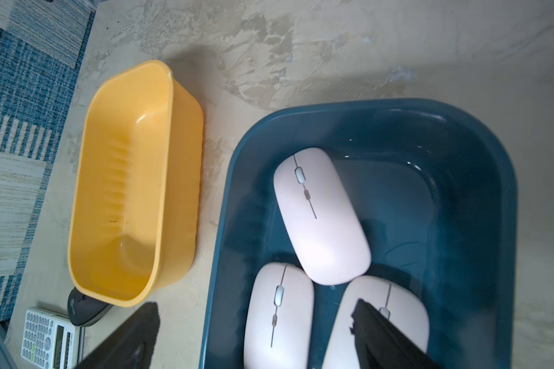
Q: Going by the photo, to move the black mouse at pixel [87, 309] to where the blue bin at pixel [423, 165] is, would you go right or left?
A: right
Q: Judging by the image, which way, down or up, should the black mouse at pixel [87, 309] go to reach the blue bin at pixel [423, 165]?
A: up
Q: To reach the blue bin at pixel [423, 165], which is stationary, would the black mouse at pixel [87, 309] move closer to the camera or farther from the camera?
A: closer
